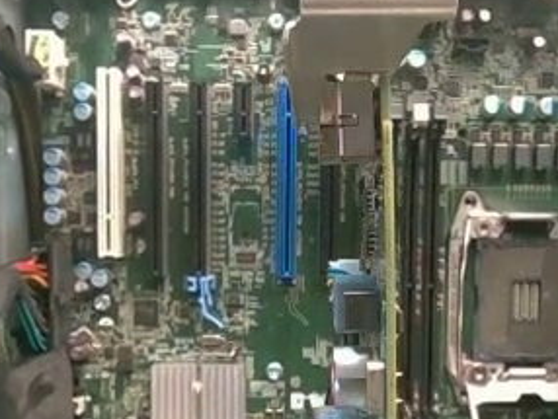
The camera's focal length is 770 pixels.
| the CPU socket seen at (525, 295) distance to camera | 364 mm. |
| the spot at (205, 41) camera distance | 372 mm. |
| the spot at (473, 223)/the spot at (6, 377) closer to camera | The spot at (6, 377). |
| the spot at (34, 188) depth estimate | 365 mm. |
| the spot at (543, 114) depth value | 363 mm. |
| the spot at (219, 30) depth value | 372 mm. |
